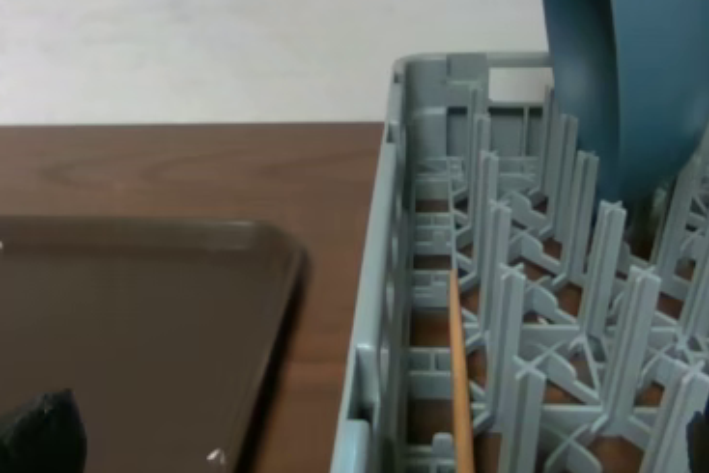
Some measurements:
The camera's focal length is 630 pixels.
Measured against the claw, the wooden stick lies right.
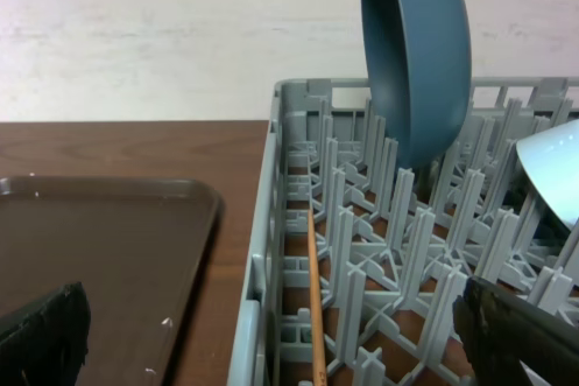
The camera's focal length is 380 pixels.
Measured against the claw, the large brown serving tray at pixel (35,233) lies left.
